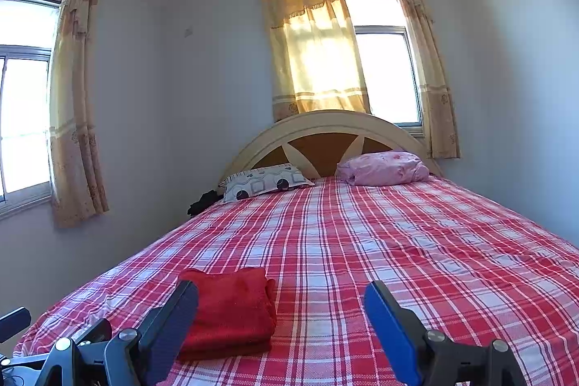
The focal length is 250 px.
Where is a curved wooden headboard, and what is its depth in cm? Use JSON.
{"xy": [315, 141], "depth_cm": 192.2}
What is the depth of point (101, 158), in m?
1.382
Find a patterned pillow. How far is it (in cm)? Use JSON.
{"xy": [256, 181], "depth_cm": 162.0}
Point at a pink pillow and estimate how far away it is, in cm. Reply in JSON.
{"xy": [385, 168], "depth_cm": 145.7}
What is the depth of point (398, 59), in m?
1.676
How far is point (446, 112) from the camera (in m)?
1.584
